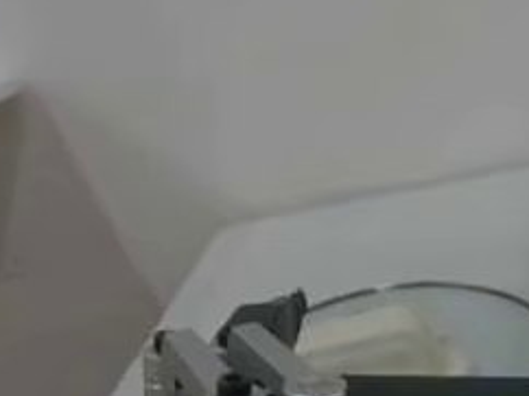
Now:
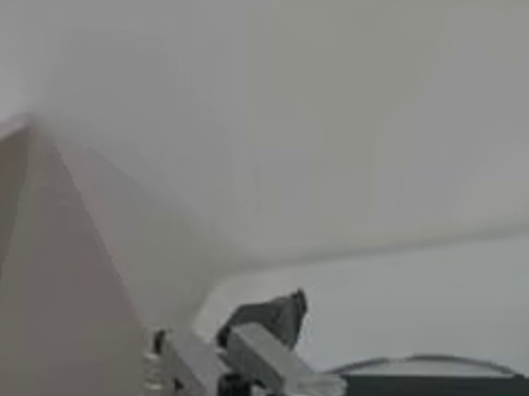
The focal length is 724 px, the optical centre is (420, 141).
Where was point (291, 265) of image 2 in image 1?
[285, 215]
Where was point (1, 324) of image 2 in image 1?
[8, 287]
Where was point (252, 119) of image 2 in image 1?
[238, 73]
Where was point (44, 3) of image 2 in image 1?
out of view
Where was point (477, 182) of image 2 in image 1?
[460, 123]
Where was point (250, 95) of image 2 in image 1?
[234, 49]
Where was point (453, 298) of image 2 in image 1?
[440, 232]
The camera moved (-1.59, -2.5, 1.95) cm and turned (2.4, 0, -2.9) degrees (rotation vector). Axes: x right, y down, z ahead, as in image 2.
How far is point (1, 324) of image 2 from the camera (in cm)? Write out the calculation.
In image 1: (8, 287)
Lens distortion: small
Corrected for the turn = (8, 287) rotated by (-2.4, 0, 2.9) degrees = (-3, 298)
Shift in y = 298 - 324 = -26 px
Pixels from centre = 298 - 141 = 157 px
Depth = (focal length * move down - pixels from centre * move ahead) / shift = (724 * (-2.5) - 157 * 1.95) / (-26) = (-1810 - 306.15) / (-26) = -2116.15 / (-26) = 81.4 cm
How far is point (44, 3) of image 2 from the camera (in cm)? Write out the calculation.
In image 1: out of view, so can't triangulate
Depth ~ 70.4 cm
